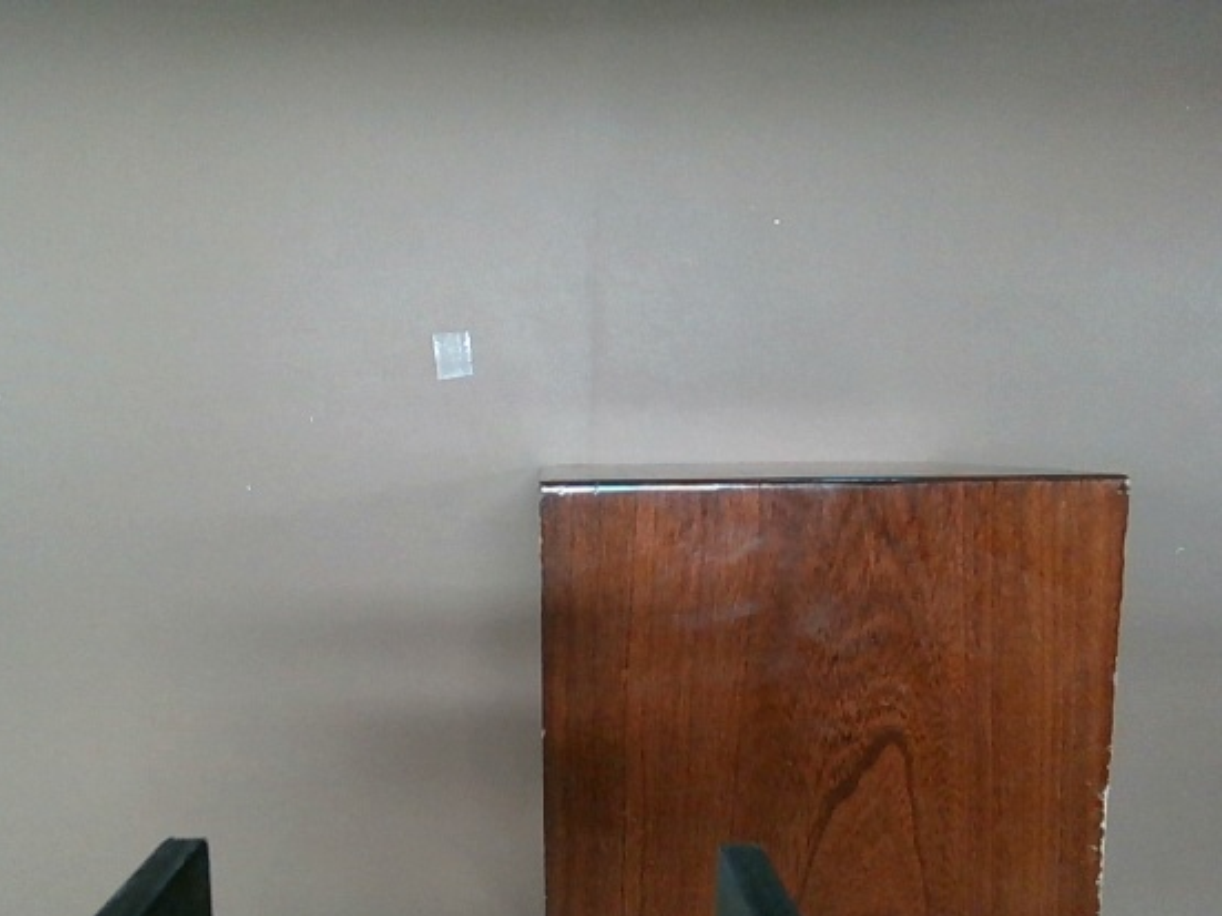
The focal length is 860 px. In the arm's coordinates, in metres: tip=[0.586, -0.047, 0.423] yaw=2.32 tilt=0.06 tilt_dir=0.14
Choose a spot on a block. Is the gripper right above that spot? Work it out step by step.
Block: at (846, 670)
Where the gripper would land: (526, 546)
Offset right in the picture ≈ 0.147 m
Offset up in the picture ≈ -0.028 m
Picture right, in the arm's axes = (cos(yaw), sin(yaw)) = (cos(2.32), sin(2.32)) = (-0.681, 0.732)
Picture up, in the arm's axes = (-sin(yaw), cos(yaw)) = (-0.732, -0.681)
Move = offset right * picture right + offset up * picture up = 0.147 * (-0.681, 0.732) + (-0.028) * (-0.732, -0.681) = (-0.080, 0.127) m
New position = tip + move = (0.586, -0.047) + (-0.080, 0.127) = (0.506, 0.080) m
Distance to move = sqrt((-0.080)^2 + 0.127^2) = 0.150 m
Lined up (within 0.02 m)? 0.150 >= 0.02, so no
